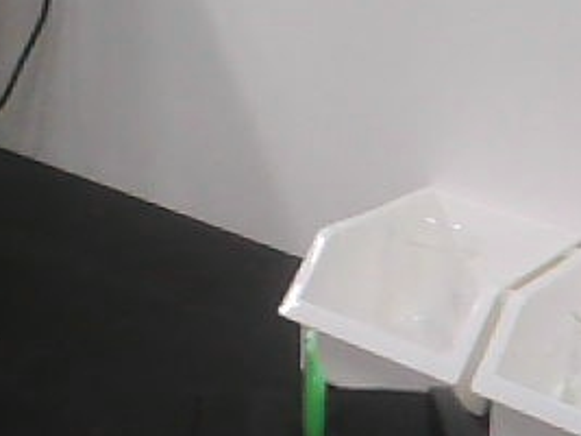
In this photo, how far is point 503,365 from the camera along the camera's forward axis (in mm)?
751

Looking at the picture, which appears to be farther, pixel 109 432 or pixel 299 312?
pixel 299 312

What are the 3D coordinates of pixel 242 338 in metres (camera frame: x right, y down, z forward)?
(-0.040, 0.102, 0.907)

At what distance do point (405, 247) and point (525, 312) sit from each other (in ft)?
0.538

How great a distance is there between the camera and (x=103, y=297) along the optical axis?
0.951 m

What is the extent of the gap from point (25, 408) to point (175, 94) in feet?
1.547

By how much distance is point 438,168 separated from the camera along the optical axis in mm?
989

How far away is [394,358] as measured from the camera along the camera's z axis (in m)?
0.777

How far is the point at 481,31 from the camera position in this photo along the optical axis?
3.070ft

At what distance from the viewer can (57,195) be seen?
3.875ft

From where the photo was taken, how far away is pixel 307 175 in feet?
3.522

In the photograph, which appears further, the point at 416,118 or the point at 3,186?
the point at 3,186

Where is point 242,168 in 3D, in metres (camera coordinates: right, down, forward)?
(-0.050, -0.051, 1.118)

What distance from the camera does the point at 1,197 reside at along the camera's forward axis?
1.162 metres

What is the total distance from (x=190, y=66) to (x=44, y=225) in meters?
0.223

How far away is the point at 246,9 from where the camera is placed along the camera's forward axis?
1070mm

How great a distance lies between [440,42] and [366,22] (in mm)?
79

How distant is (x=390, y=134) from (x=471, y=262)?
16.9 centimetres

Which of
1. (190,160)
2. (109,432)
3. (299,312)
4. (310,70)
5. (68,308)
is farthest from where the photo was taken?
(190,160)

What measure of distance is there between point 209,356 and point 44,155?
506 mm

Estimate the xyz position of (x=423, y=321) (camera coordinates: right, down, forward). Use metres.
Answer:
(0.114, 0.089, 0.923)

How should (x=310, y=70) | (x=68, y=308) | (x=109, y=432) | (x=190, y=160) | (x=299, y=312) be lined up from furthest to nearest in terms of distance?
(x=190, y=160)
(x=310, y=70)
(x=68, y=308)
(x=299, y=312)
(x=109, y=432)

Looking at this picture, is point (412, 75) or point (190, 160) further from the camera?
point (190, 160)
